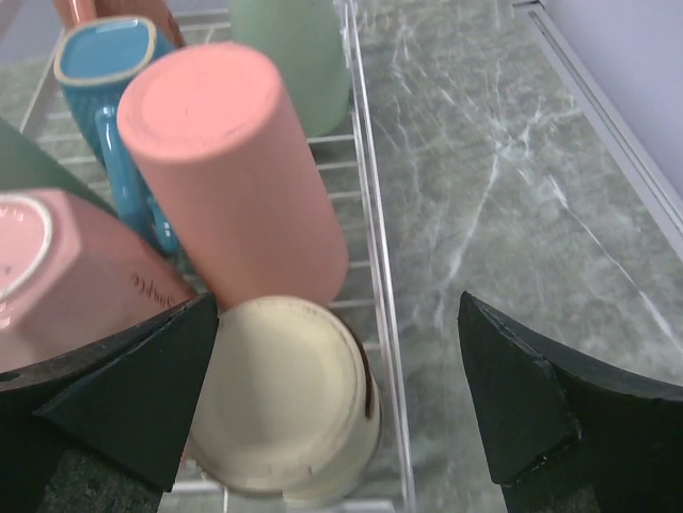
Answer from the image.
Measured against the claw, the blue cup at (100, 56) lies left.
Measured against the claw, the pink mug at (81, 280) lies left.
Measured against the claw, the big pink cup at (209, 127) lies left.
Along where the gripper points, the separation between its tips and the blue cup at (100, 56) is 12.2cm.
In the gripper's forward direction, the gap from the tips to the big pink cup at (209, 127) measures 3.8cm.
